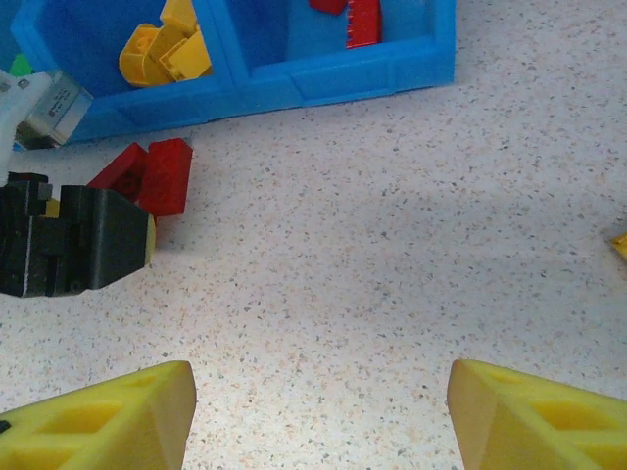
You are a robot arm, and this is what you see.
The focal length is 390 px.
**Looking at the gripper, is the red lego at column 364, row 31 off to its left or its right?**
right

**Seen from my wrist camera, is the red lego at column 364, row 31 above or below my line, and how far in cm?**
up: 8.5 cm

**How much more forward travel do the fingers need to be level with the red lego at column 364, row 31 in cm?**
26.2 cm

